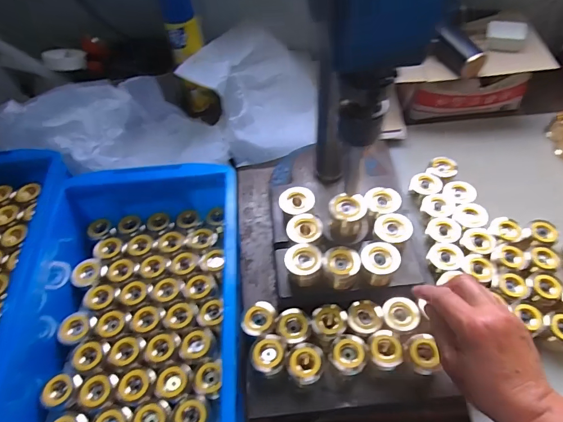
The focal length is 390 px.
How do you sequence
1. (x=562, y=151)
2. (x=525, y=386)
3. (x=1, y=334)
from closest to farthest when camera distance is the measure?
1. (x=525, y=386)
2. (x=1, y=334)
3. (x=562, y=151)

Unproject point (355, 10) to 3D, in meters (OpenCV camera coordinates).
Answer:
(0.042, -0.113, 0.225)

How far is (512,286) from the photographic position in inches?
19.20

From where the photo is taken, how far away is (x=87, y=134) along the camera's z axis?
617 mm

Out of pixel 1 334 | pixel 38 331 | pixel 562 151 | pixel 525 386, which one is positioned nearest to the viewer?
pixel 525 386

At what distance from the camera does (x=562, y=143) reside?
2.116 feet

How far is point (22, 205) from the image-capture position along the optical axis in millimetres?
554

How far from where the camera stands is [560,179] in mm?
622

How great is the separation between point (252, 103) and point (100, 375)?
45.1 centimetres

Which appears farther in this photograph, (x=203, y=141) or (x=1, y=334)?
(x=203, y=141)

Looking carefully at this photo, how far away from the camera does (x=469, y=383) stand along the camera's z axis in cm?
32.0

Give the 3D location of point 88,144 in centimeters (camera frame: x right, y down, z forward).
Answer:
(-30.0, -10.3, 61.5)

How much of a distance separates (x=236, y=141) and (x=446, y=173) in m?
0.33

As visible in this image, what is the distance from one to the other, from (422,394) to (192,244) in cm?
34.3

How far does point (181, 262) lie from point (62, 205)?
0.559 ft

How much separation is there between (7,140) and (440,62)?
665 mm

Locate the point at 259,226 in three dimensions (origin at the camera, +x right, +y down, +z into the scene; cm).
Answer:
(-3.2, 2.3, 57.2)

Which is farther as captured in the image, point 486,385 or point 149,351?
point 149,351

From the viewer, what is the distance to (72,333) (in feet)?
1.54

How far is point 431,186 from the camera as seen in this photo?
58.2cm

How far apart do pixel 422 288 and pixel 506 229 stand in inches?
9.08

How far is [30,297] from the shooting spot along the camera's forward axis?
1.450 feet
